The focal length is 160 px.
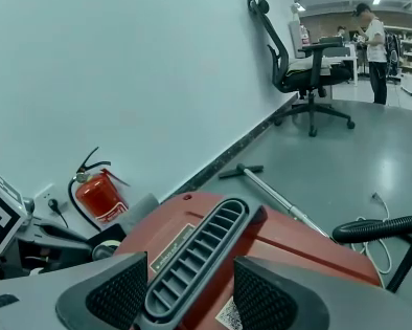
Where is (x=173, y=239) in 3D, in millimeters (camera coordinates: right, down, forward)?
(-32, 74, 144)

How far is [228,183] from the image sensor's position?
0.878 m

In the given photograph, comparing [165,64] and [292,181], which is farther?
[292,181]

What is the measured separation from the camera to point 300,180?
2.528 ft

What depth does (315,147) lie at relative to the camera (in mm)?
976

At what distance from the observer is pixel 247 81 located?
1.091 meters

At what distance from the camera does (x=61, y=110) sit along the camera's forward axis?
1.265 ft

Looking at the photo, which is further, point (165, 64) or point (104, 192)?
point (165, 64)

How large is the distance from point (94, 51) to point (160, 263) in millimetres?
678

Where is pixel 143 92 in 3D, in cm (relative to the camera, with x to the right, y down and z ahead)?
(-24.9, -30.1, 59.0)

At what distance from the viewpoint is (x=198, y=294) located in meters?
0.078

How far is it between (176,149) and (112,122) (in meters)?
0.324

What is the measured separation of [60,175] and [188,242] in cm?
57.6

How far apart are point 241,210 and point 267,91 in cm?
149.1

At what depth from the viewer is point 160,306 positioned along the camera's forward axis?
73 millimetres

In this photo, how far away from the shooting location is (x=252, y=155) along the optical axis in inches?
42.78

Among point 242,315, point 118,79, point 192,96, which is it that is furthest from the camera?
point 192,96

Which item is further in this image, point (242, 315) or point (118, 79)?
point (118, 79)

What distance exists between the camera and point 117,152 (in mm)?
559

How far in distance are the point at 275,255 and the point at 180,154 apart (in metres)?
0.704

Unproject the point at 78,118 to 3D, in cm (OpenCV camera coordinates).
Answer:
(-43.2, -16.7, 43.1)

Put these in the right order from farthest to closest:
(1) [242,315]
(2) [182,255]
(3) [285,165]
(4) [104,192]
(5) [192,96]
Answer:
1. (3) [285,165]
2. (5) [192,96]
3. (4) [104,192]
4. (2) [182,255]
5. (1) [242,315]

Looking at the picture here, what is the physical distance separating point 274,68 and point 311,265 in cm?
143.4
